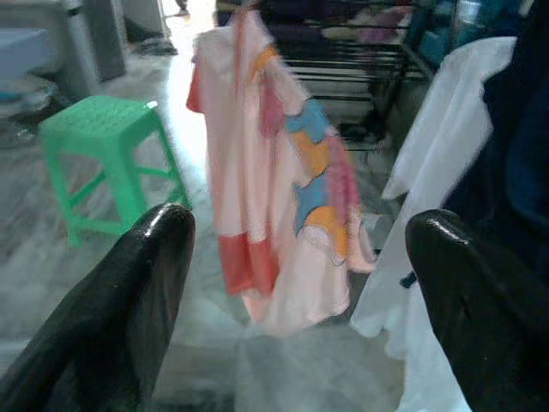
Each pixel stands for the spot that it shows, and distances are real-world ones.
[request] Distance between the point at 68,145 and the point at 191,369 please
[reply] about 67.8 cm
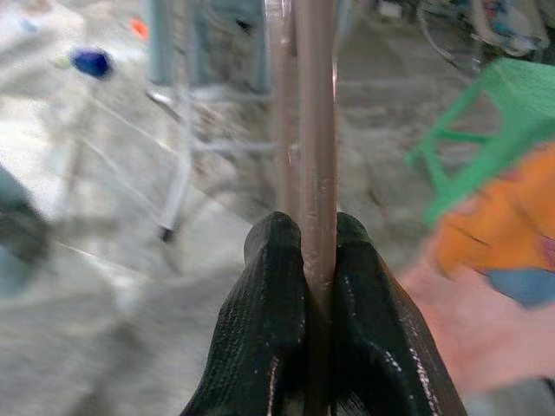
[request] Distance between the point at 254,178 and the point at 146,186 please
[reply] about 30.2 cm
